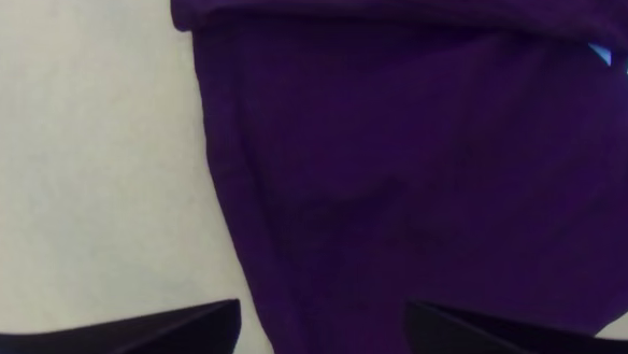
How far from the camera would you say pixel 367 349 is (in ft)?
0.660

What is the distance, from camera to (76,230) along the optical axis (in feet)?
0.611

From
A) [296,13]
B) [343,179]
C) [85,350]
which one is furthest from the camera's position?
[343,179]

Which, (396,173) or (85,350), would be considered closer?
(85,350)

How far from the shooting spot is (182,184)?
0.188 metres

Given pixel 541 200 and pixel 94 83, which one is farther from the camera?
pixel 541 200

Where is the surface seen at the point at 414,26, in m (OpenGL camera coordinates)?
(0.050, 0.078, -0.174)

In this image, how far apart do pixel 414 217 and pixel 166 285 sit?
144 millimetres

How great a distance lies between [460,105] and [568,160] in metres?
0.091

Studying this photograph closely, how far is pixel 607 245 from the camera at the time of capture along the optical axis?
21.1 centimetres

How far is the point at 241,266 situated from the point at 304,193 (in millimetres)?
52

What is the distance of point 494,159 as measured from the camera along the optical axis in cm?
19.5

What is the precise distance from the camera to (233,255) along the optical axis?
0.194m

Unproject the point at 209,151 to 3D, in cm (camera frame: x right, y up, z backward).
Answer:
(-5.1, 1.3, -17.6)

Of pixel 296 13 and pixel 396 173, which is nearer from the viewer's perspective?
pixel 296 13

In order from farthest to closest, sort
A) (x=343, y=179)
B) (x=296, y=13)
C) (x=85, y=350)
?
(x=343, y=179) > (x=296, y=13) > (x=85, y=350)

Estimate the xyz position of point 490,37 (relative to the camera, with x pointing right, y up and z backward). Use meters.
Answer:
(0.095, 0.079, -0.177)

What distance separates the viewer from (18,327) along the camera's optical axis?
188 mm

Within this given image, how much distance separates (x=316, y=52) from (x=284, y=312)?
13.6 centimetres

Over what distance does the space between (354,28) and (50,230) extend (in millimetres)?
208

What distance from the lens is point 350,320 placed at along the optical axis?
0.198 metres

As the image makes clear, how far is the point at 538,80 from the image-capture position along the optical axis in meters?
0.189

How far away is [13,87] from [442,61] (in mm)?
254
